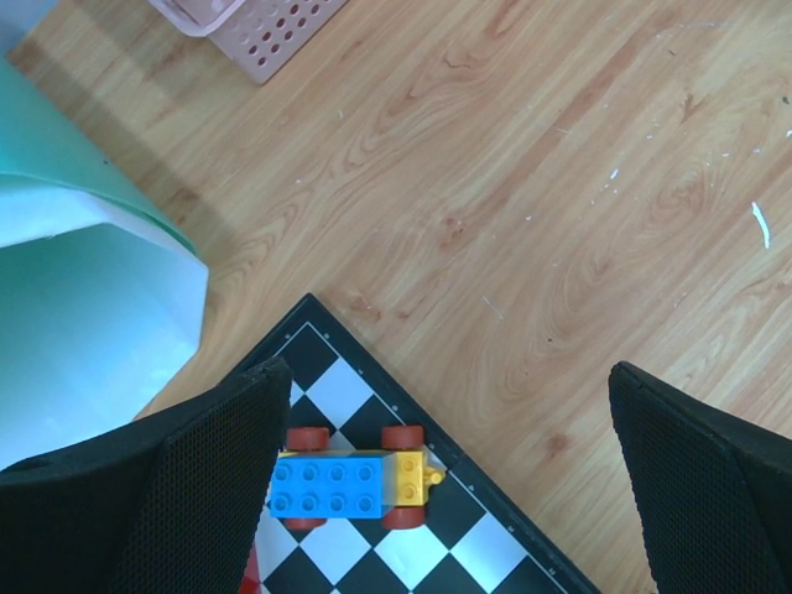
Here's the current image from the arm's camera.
Prompt: The toy brick car is on the left or the right of the end effector?
Response: From what I can see, left.

Prompt: What direction, left or right, puts the gripper in line with the pink basket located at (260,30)?
Response: left

Prompt: How far ahead of your fingertips is the pink basket, counting only the way the gripper faces in inches?
Response: I'd say 12.7 inches.

Prompt: How much reach is still needed along the approach axis to get level with the toy brick car in inches?
Response: About 1.1 inches.

